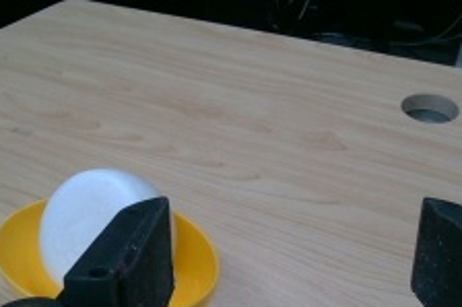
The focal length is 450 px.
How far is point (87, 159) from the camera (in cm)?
37.2
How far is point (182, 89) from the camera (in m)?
0.446
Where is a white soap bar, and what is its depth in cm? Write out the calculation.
Position in the image: (102, 190)
Edges: (41, 252), (127, 174)
Apparent span = sqrt((127 - 41)^2 + (252 - 174)^2) = 116 px
Actual span: about 5.7 cm
Depth = focal length * actual span / apparent span = 450 * 5.7 / 116 = 22.1 cm
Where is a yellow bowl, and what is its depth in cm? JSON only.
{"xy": [15, 240], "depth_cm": 24.1}
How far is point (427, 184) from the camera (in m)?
0.328
